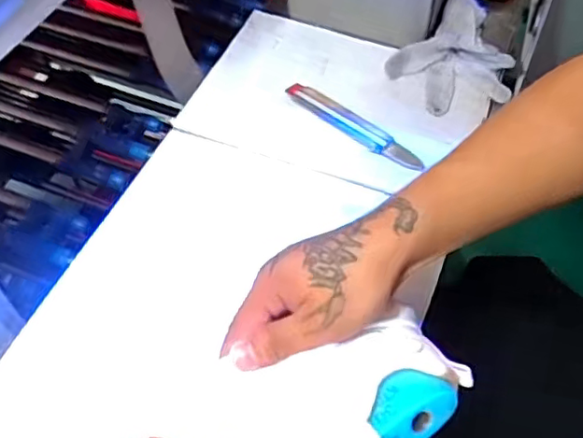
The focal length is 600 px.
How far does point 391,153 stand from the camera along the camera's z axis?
58.2 cm

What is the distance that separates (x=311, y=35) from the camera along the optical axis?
2.243 feet

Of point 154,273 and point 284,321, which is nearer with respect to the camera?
point 284,321

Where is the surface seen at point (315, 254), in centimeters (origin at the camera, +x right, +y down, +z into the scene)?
(1.6, 2.3, 38.8)

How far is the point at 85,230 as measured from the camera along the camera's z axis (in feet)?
1.999

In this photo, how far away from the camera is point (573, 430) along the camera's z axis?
0.534 metres

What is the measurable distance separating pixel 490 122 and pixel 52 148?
1.571 ft

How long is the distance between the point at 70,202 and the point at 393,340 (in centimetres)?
38.9

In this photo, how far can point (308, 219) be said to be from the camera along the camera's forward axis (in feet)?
1.857

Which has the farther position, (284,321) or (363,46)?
(363,46)

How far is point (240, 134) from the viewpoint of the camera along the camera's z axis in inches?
24.13

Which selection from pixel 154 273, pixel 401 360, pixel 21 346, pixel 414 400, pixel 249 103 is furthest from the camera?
pixel 249 103

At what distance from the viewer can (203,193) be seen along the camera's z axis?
591 mm

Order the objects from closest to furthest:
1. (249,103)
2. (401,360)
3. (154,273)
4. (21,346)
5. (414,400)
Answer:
1. (414,400)
2. (401,360)
3. (21,346)
4. (154,273)
5. (249,103)

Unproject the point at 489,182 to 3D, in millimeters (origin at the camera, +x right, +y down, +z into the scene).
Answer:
(131, -24, 387)

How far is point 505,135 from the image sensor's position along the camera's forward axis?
0.397 meters

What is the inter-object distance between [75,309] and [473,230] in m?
0.333

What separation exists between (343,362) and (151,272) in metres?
0.211

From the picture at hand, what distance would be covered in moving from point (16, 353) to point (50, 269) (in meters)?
0.115

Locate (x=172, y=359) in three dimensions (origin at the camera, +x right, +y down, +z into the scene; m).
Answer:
(-0.100, 0.118, 0.522)

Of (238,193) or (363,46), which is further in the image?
(363,46)

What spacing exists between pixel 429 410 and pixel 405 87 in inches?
14.95

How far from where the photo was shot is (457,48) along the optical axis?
2.135ft
